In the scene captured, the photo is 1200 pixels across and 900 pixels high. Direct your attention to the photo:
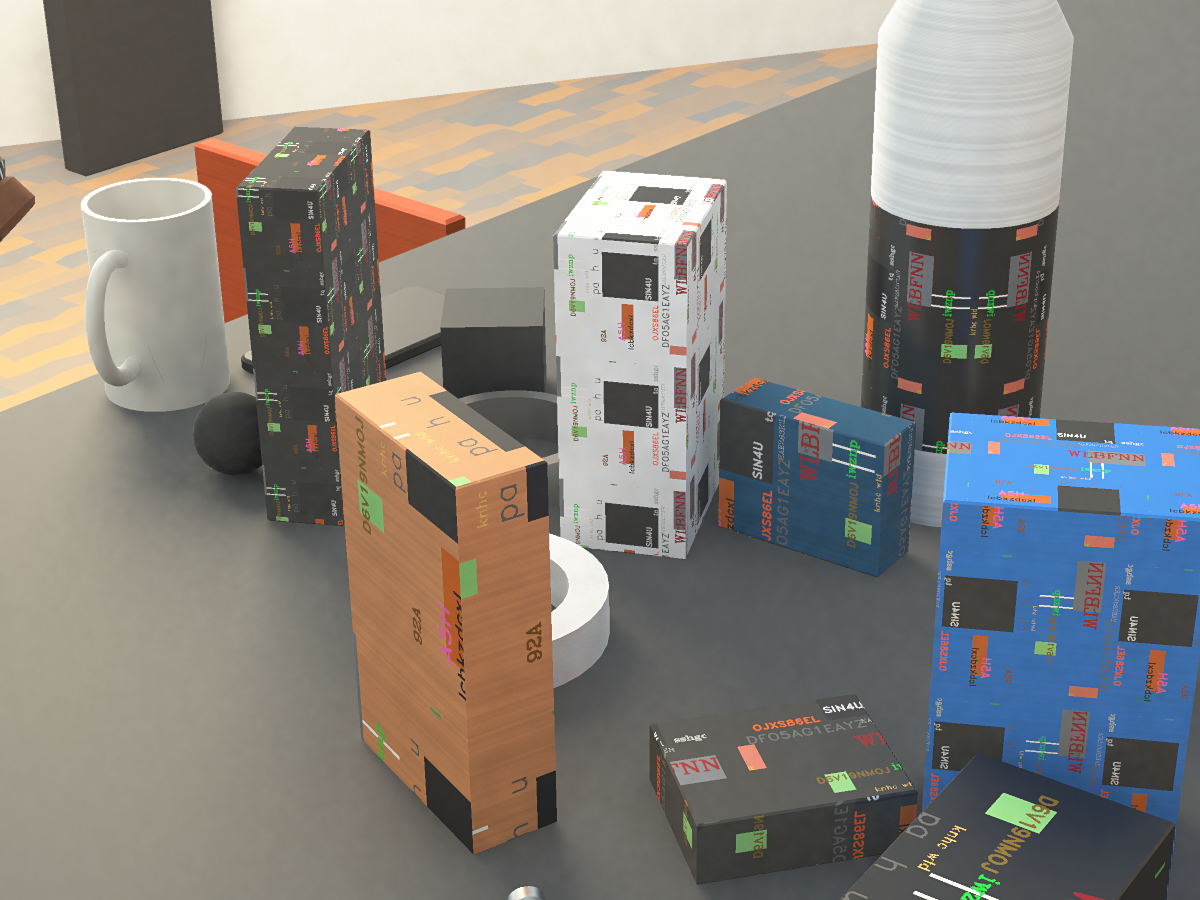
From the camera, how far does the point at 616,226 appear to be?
0.950 meters

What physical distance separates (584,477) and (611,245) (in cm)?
11.9

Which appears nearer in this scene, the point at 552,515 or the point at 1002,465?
the point at 1002,465

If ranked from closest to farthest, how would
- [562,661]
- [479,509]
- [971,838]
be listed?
1. [971,838]
2. [479,509]
3. [562,661]

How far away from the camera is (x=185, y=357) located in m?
1.145

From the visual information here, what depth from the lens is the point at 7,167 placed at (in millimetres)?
3996

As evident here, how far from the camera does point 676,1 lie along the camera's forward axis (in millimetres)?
4468

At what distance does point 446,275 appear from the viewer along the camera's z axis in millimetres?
1328

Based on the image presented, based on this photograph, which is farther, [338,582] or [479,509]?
[338,582]

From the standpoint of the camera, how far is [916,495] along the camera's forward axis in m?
1.022

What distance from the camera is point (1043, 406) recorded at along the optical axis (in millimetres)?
1146

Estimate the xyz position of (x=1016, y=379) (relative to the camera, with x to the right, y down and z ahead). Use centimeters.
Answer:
(19.8, -3.3, 99.7)

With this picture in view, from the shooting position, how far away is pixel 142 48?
12.964 feet

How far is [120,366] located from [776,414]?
376 mm

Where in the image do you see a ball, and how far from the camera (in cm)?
[229,434], 105.9 cm

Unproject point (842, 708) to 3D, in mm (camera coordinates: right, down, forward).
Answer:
(96, 103, 836)

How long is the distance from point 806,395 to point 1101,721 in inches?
11.85

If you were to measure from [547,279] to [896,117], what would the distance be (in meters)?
0.405
